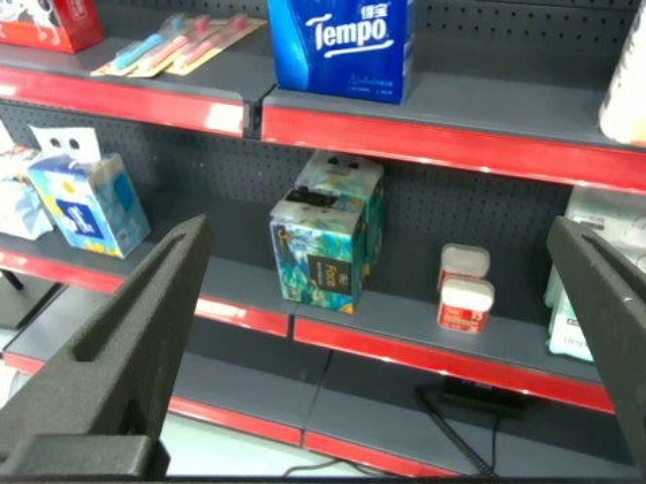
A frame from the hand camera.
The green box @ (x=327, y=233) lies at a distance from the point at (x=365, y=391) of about 20.2in.
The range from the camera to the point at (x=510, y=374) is 26.4in.
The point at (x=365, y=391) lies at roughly 39.6in from the camera.
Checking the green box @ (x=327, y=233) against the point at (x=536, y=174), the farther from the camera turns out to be the green box @ (x=327, y=233).
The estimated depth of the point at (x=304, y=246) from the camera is 26.8in.
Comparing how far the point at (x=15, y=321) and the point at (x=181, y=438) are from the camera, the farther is the point at (x=15, y=321).
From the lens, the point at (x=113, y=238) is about 32.6in away.
